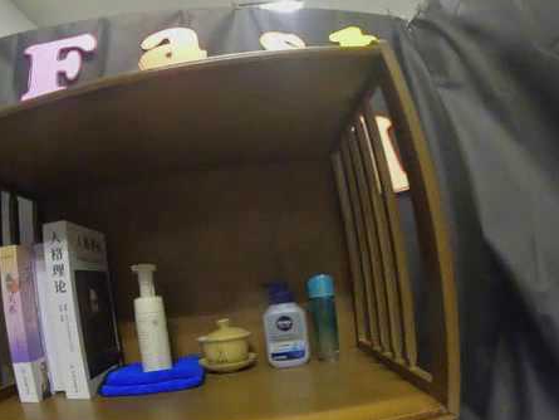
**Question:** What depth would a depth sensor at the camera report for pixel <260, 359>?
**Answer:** ~62.6cm.

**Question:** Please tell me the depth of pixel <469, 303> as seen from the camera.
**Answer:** ~112.6cm.

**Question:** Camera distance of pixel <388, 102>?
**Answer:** ~40.4cm.

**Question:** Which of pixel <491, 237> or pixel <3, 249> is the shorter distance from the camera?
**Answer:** Pixel <3, 249>.

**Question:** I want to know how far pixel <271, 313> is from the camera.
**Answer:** ~57.3cm.

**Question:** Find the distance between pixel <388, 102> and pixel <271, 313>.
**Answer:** ~36.5cm.

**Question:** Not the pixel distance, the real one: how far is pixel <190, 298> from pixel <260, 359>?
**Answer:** ~16.6cm.

